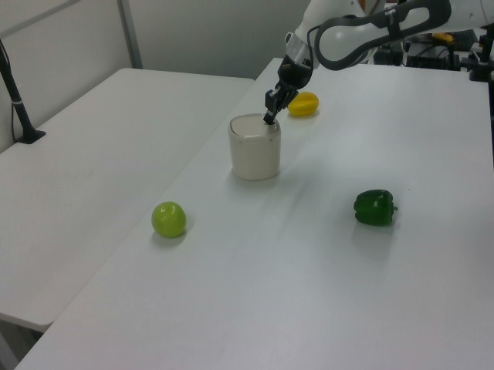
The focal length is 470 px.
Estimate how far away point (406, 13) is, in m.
0.865
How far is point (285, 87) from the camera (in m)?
1.115
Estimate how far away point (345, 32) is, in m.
0.912
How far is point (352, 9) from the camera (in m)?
0.995
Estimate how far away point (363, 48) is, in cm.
91.4
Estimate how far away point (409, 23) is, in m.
0.868
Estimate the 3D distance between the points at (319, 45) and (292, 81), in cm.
16.5
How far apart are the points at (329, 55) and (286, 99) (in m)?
0.242
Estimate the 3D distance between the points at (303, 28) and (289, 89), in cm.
15.2
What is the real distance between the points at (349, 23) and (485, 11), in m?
0.242
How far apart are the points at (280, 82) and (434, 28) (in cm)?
36.3
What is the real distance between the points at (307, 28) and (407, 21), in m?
0.236
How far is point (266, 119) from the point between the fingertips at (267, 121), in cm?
1.7
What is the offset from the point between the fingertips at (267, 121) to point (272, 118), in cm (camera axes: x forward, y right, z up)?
-1.9, 1.3, 0.5
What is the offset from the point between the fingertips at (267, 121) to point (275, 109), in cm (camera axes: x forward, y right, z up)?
-4.1, 1.9, 2.3
